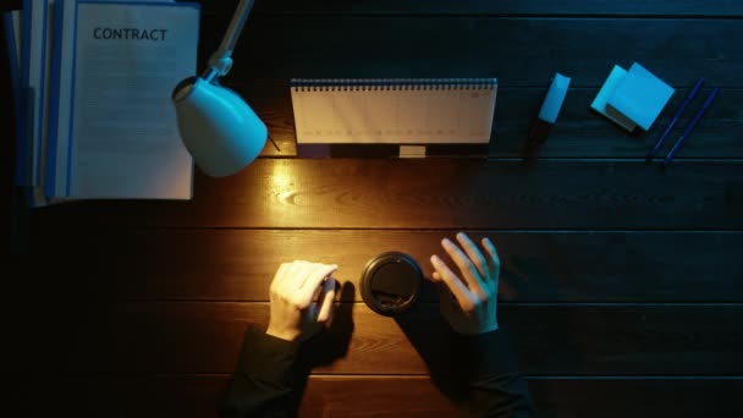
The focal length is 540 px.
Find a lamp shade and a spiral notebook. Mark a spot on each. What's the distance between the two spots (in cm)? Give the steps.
Lamp shade: pixel (218, 127), depth ~ 56.2 cm
Spiral notebook: pixel (394, 115), depth ~ 79.2 cm
Offset across the image ~ 20.1 cm
Depth offset = 79.2 - 56.2 = 23.0 cm
Distance = sqrt(offset across the image**2 + depth offset**2) = sqrt(20.1**2 + 23.0**2) = 30.5 cm
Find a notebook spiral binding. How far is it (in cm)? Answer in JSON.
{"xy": [389, 83], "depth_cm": 77.2}
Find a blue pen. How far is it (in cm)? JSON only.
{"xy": [675, 119], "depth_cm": 84.5}
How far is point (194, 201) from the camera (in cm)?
84.0
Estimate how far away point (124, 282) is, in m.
0.84
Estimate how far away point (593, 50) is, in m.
0.85
